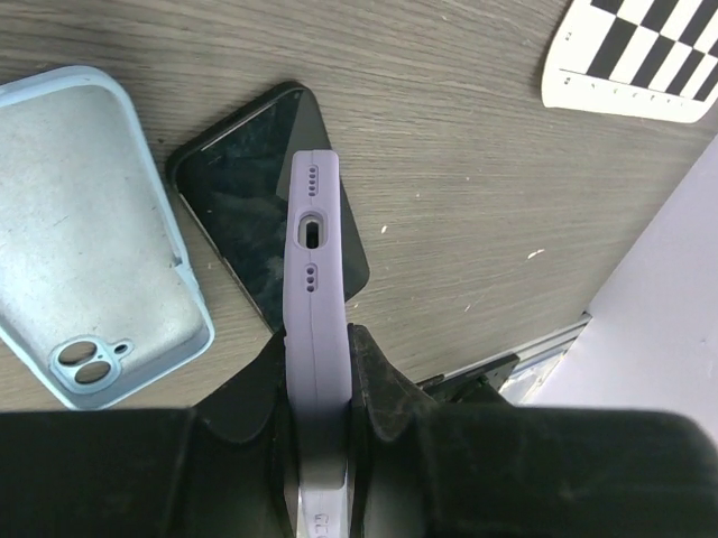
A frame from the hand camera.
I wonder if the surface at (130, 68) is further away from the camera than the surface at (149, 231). no
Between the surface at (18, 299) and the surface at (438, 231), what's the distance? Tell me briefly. They're about 9.9 in apart.
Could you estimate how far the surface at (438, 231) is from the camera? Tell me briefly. About 13.5 in.
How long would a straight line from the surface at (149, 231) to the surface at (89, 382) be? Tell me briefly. Estimated: 3.5 in.
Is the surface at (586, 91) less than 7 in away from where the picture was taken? no
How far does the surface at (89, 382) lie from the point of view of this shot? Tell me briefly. Looks like 8.9 in.
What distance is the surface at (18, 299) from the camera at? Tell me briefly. About 6.9 in from the camera.
